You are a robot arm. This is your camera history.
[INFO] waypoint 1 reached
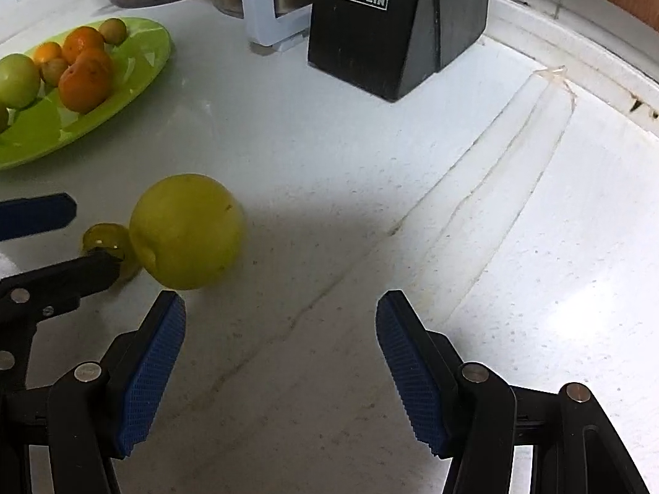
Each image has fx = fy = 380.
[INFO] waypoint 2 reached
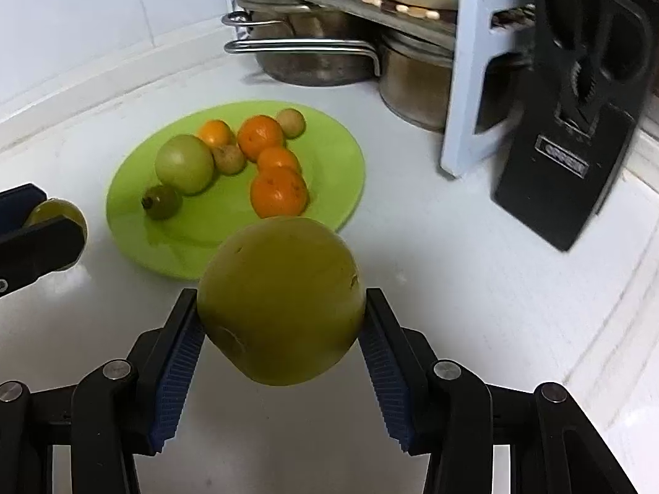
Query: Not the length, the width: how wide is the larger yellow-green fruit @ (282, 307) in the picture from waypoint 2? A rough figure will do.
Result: approx. 5 cm
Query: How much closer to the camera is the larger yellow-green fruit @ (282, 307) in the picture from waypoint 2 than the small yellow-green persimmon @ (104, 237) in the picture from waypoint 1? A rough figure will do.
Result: 7 cm
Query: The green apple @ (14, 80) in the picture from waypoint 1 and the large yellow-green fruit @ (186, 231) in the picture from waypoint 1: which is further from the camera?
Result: the green apple
